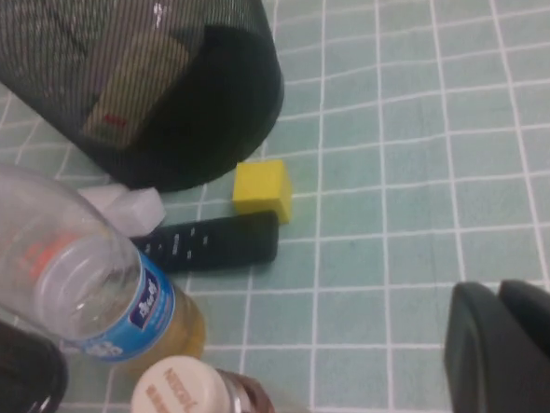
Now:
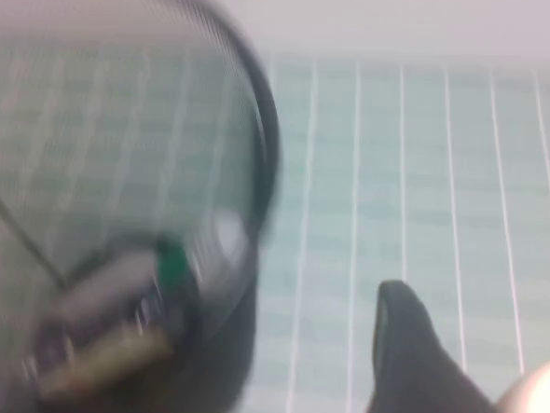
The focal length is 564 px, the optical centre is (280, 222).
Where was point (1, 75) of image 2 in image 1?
out of view
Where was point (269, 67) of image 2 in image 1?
out of view
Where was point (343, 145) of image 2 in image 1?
out of view
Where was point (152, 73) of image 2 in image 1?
out of view
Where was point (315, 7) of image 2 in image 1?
out of view
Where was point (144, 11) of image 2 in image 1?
out of view
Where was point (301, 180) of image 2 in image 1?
out of view
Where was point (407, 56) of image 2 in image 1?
out of view
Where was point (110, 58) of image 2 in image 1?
out of view
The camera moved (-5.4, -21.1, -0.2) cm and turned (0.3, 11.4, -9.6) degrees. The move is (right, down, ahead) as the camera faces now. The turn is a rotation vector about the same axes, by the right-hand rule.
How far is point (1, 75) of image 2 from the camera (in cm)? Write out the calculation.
Same point in image 1: out of view, so can't triangulate
Depth: about 68.4 cm
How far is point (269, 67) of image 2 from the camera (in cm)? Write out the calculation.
Same point in image 1: out of view, so can't triangulate
Depth: about 67.3 cm
